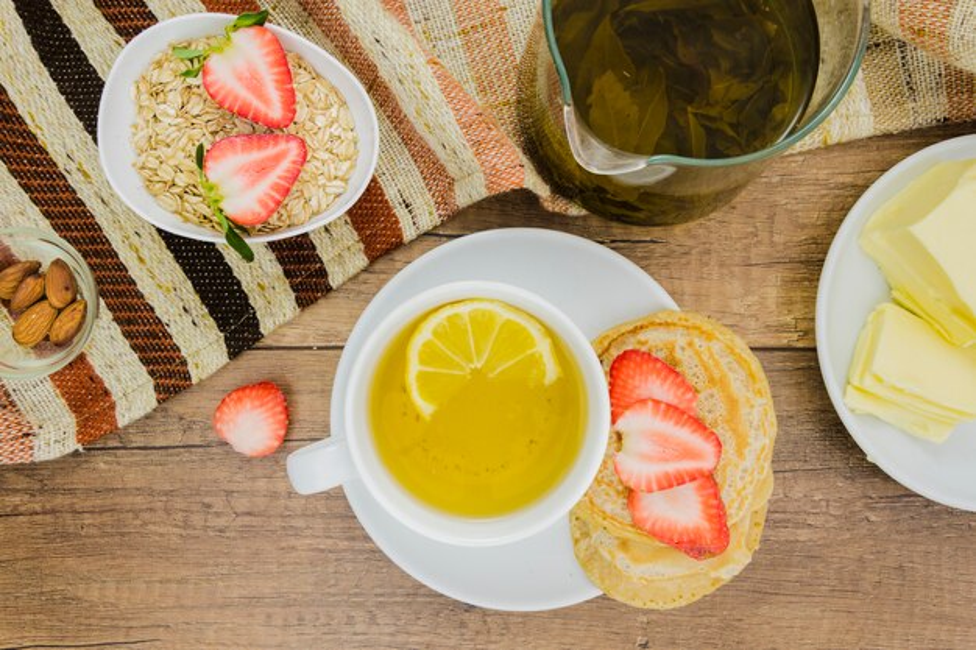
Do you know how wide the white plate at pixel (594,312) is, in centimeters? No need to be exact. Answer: 15
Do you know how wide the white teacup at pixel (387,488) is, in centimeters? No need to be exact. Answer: 9
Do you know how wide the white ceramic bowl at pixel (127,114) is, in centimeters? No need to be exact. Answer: 11
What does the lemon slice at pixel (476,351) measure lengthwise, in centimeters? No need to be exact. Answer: 5
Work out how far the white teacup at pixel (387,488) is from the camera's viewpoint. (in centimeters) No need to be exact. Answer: 51
